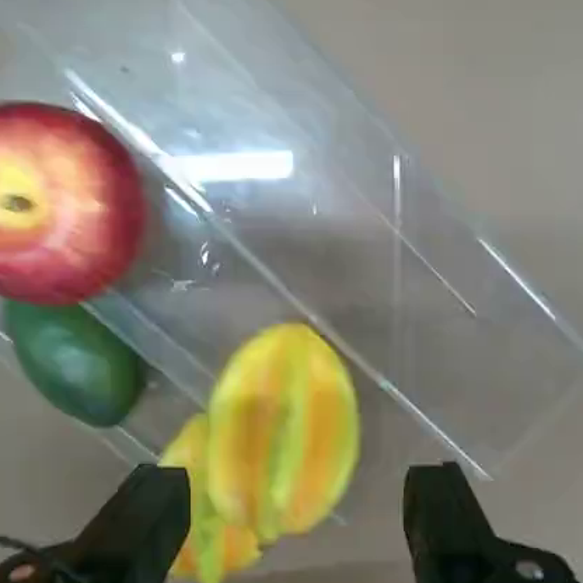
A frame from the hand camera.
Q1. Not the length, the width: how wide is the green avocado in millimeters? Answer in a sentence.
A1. From the image, the width of the green avocado is estimated at 47 mm.

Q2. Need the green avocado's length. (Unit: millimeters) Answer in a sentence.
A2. From one end to the other, the green avocado is roughly 87 mm.

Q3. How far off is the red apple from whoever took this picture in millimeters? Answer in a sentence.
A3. The picture puts the red apple at a depth of 195 mm.

